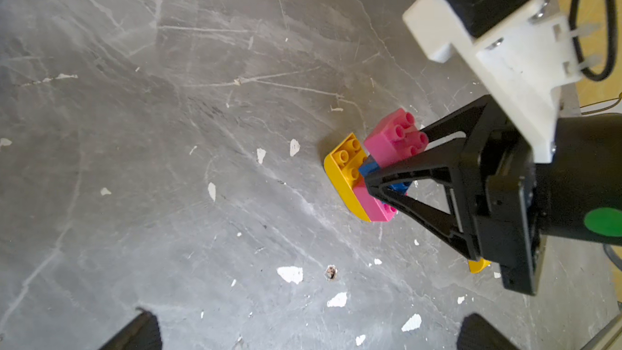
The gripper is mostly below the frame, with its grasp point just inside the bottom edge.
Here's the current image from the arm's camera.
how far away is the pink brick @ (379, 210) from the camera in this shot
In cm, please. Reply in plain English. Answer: Seen from the camera, the pink brick @ (379, 210) lies at a depth of 23.4 cm.
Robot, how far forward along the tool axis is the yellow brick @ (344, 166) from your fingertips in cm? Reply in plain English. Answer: Looking down the gripper's axis, the fingertips are behind the yellow brick @ (344, 166) by 15.0 cm.
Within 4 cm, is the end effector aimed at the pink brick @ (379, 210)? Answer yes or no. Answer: No.
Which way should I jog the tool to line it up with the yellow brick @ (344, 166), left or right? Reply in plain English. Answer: Aligning the TCP with the yellow brick @ (344, 166) requires a shift to the right.
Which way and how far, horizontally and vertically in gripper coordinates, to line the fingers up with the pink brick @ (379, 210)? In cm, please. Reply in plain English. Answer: To center the pink brick @ (379, 210) on the tool axis, the gripper moves 5.7 cm right and 5.2 cm down.
